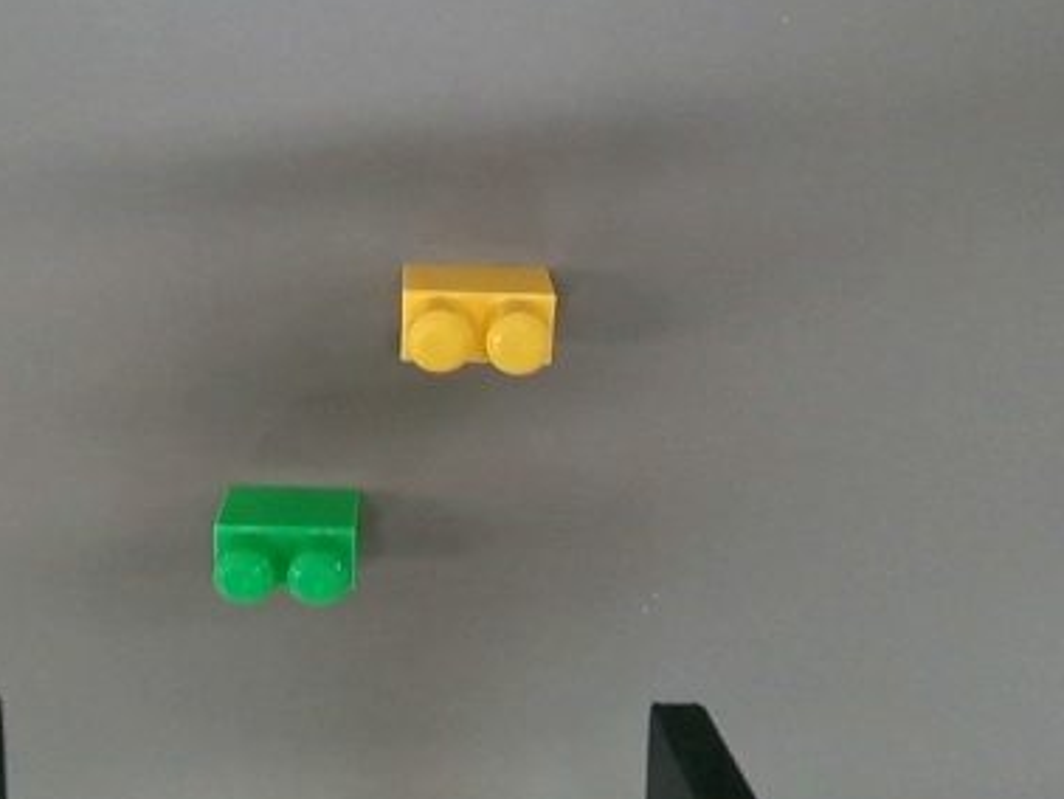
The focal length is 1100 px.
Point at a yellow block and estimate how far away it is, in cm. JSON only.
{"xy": [479, 313], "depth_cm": 44.5}
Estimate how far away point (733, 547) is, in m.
0.524
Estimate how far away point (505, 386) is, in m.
0.494
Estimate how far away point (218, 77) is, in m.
0.445
